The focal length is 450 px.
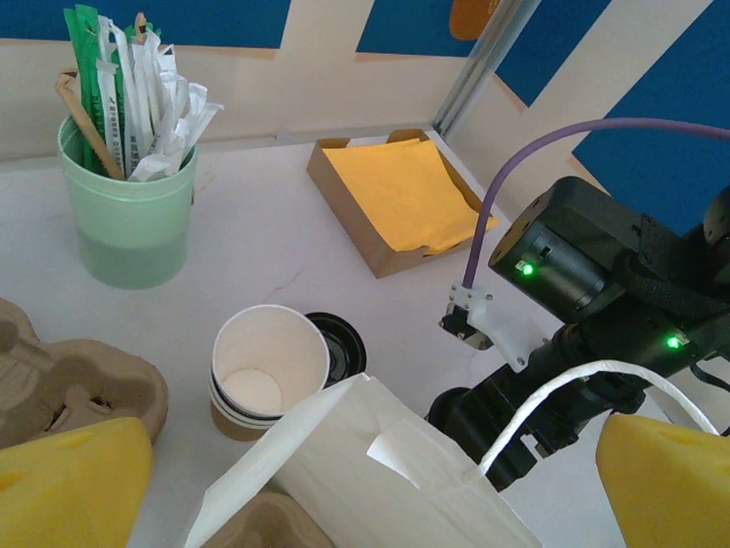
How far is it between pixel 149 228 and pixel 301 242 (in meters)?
0.21

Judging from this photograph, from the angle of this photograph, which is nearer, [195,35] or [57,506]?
[57,506]

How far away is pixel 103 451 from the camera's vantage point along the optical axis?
0.08 meters

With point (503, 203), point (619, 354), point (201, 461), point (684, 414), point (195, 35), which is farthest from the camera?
point (503, 203)

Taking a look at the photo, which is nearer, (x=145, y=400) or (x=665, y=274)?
(x=665, y=274)

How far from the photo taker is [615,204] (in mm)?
250

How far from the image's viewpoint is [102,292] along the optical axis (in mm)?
450

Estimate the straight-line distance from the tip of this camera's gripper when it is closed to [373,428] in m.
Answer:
0.15

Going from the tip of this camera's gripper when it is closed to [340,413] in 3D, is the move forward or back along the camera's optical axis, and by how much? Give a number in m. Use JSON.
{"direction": "forward", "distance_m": 0.149}

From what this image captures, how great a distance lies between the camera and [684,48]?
589 mm

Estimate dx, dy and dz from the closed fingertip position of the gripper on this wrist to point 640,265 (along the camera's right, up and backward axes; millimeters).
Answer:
(138, 39, -132)

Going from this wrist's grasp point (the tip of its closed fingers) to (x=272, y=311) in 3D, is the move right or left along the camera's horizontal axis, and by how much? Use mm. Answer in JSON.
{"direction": "left", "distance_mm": 78}

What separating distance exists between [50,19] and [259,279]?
0.33 meters

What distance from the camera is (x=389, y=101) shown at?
2.597ft

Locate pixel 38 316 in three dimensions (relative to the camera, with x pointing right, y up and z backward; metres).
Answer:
(-0.306, -0.041, -0.415)

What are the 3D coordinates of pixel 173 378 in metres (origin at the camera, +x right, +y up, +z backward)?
(-0.184, -0.101, -0.428)

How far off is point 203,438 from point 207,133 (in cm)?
42.9

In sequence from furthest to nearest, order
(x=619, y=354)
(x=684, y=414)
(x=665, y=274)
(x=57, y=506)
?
1. (x=684, y=414)
2. (x=619, y=354)
3. (x=665, y=274)
4. (x=57, y=506)

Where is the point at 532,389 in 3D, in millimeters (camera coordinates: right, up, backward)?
(114, -80, -306)

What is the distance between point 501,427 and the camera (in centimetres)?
30.0

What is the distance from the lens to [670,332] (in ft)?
0.76

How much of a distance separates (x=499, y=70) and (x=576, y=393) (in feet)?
2.27

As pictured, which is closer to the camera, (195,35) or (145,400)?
(145,400)

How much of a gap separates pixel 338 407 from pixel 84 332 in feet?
1.03

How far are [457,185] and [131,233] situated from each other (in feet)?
1.59

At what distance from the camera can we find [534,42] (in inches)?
29.09

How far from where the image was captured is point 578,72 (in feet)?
2.29
